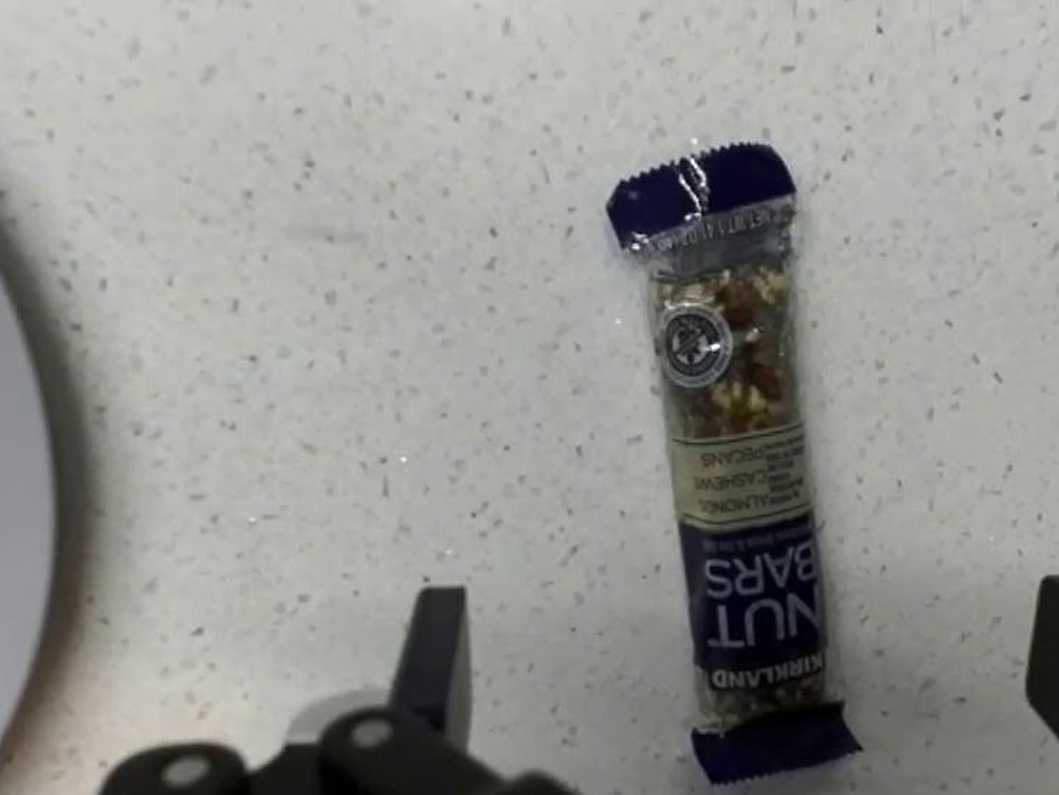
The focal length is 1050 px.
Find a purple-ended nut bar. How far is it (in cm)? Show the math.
Position in the image: (746, 474)
Opposite edges: (693, 153), (793, 769)
Size in the image = √((793 − 693)² + (769 − 153)²) = 624 px
True size ≈ 16.1 cm
Distance from the camera = focal length × true size / size in the image = 1050 × 16.1 / 624 = 27.1 cm
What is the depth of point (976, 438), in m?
0.285
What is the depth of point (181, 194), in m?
0.244
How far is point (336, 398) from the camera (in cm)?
26.0
